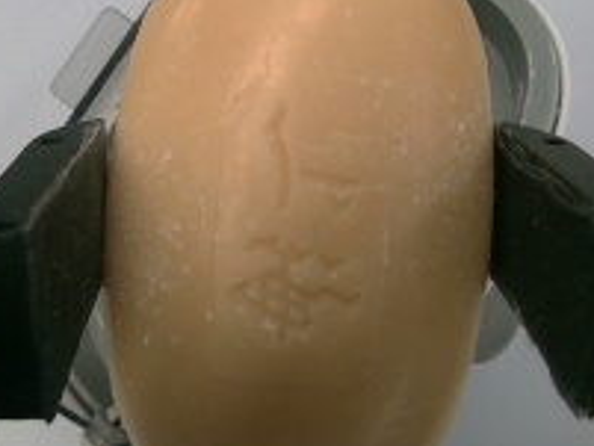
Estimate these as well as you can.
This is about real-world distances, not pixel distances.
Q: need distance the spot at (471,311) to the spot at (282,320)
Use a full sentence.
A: The real-world distance between the spot at (471,311) and the spot at (282,320) is approximately 1 inch.
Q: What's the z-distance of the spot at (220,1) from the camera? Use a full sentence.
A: The z-distance from the camera to the spot at (220,1) is 3 inches.
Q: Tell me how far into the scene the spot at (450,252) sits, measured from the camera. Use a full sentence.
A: The camera sees the spot at (450,252) at a depth of 3 inches.
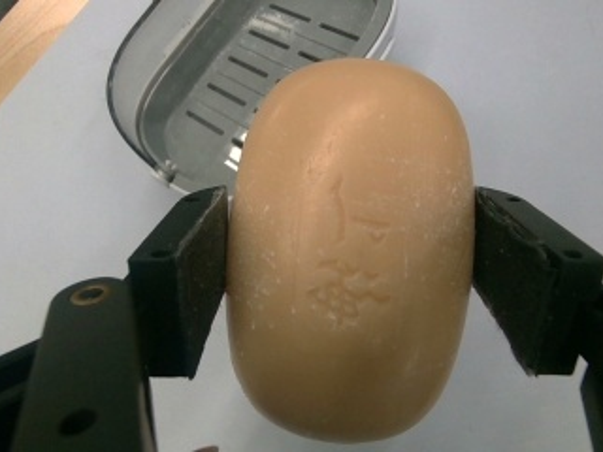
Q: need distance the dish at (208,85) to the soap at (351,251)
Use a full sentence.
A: The real-world distance between the dish at (208,85) and the soap at (351,251) is approximately 6 inches.
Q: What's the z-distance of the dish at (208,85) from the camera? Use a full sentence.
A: The z-distance from the camera to the dish at (208,85) is 8 inches.
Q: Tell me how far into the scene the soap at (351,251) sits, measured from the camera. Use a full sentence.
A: The camera sees the soap at (351,251) at a depth of 3 inches.
